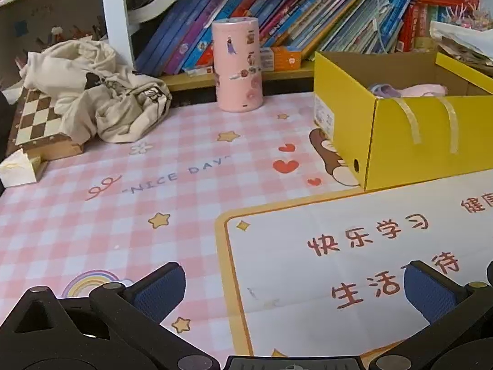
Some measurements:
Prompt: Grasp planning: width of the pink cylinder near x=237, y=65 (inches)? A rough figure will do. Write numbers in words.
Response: three inches

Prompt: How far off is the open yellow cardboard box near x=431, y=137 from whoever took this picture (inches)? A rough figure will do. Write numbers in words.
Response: fifteen inches

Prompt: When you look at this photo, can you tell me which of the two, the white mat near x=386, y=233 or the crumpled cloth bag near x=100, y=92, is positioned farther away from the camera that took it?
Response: the crumpled cloth bag

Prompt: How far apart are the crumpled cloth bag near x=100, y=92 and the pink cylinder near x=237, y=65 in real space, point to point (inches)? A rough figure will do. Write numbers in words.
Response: ten inches

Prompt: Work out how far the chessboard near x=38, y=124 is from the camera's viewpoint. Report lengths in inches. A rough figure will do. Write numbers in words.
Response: eighteen inches

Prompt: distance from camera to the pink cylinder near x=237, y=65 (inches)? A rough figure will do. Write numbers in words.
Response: twenty-two inches

